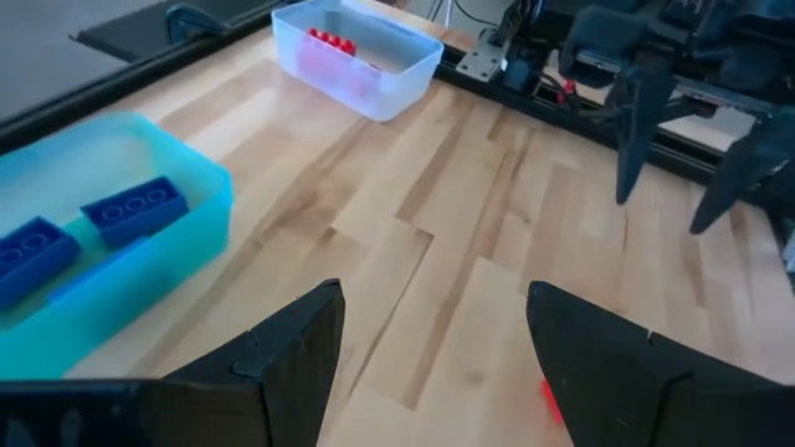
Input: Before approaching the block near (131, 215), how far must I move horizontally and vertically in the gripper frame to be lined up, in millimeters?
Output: Move the gripper 217 mm to the left and 40 mm down.
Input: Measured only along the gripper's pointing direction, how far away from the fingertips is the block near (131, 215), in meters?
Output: Estimated 0.193 m.
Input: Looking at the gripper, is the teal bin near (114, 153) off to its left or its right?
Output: Pretty sure it's left.
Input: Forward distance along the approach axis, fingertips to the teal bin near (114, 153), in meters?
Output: 0.225 m or so.
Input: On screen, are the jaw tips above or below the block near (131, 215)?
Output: The jaw tips appear below the block near (131, 215) in the frame.
